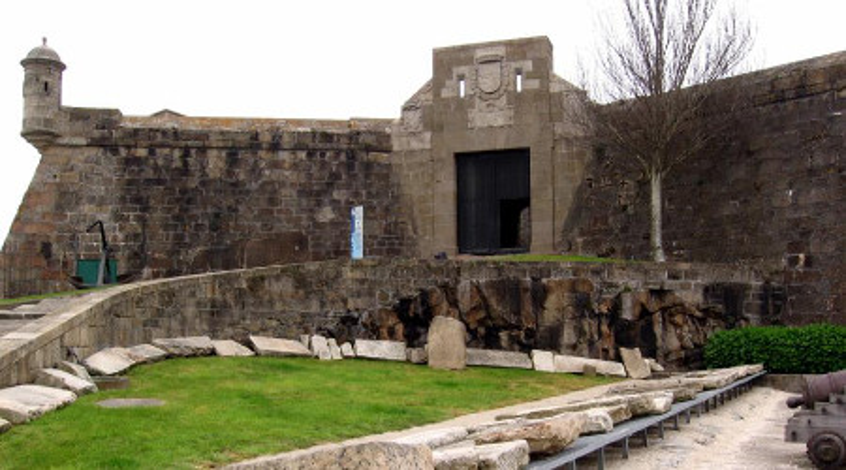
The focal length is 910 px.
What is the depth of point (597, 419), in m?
8.375
